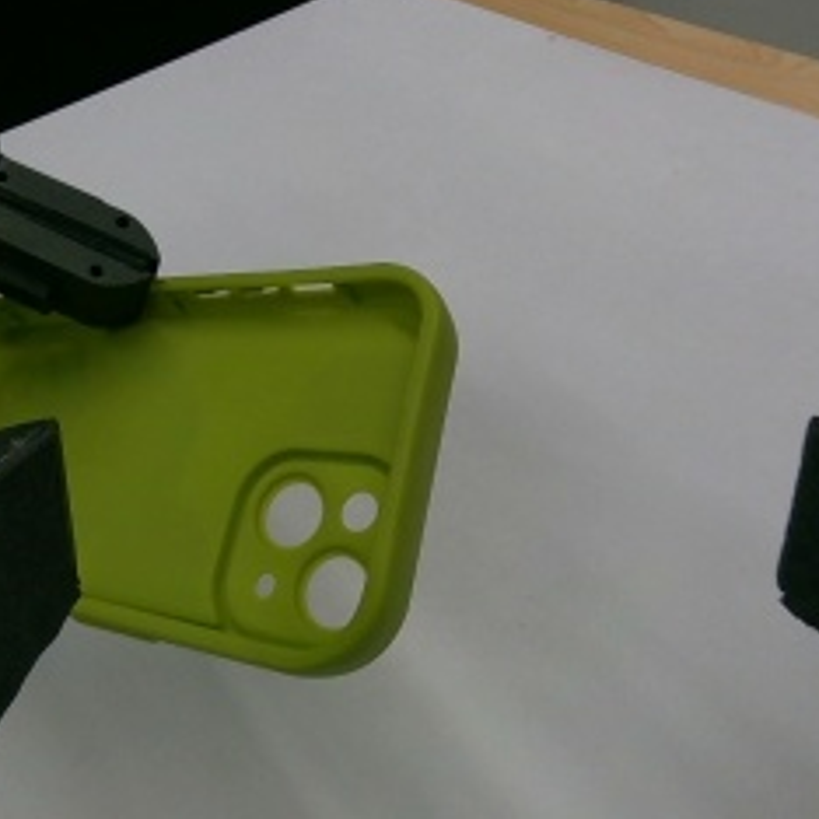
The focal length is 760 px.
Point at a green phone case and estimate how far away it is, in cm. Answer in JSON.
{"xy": [246, 411], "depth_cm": 15.9}
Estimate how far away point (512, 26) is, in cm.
51.3
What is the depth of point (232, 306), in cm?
17.0
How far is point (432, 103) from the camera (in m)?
0.46
